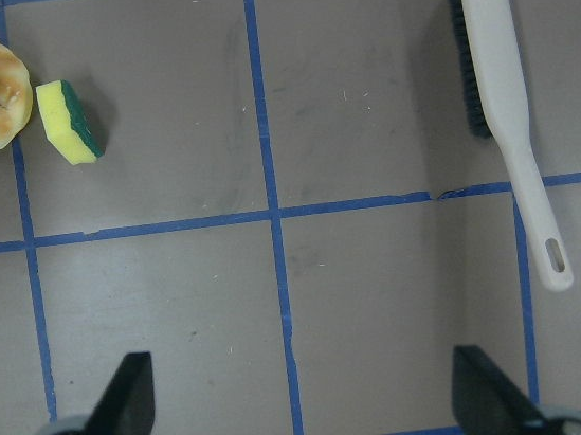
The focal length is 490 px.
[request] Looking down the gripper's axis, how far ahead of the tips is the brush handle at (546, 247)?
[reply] Approximately 25.0 cm
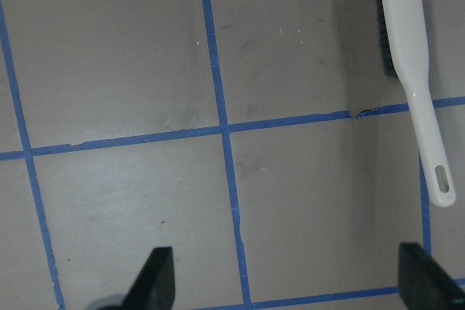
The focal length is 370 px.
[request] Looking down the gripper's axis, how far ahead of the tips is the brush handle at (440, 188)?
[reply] Approximately 22.0 cm
